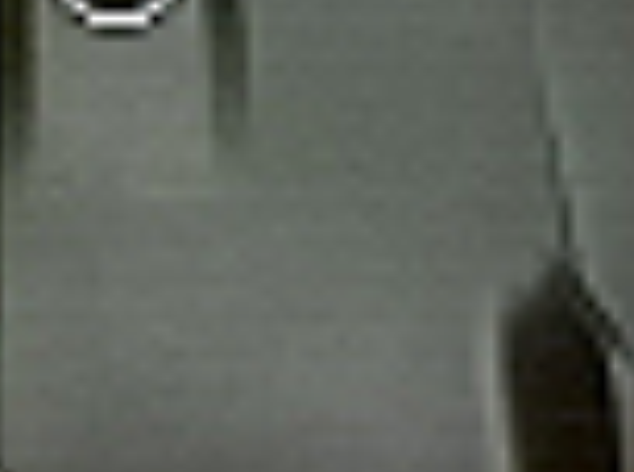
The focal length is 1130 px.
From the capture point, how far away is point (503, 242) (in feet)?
1.47

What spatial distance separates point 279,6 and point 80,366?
0.16 metres

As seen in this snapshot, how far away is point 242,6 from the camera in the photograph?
46.1 cm

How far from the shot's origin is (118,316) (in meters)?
0.43

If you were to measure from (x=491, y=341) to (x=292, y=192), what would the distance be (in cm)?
9.7

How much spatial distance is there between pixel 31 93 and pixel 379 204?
141 millimetres

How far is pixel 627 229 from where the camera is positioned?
0.49 meters

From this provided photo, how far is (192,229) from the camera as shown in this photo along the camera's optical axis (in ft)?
1.45

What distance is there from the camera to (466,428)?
1.405 feet

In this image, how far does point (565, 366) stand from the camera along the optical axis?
0.43 meters

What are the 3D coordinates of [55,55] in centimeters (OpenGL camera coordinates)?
(-10.0, 7.0, -44.5)

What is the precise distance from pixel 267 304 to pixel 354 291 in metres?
0.03

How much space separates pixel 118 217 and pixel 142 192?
0.043ft

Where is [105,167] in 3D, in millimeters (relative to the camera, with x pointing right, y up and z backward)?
(-80, 27, -441)

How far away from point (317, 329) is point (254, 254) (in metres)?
0.04

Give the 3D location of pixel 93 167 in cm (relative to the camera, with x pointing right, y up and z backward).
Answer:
(-8.4, 2.7, -44.0)

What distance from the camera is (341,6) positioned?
18.37 inches

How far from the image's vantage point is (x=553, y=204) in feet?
1.49
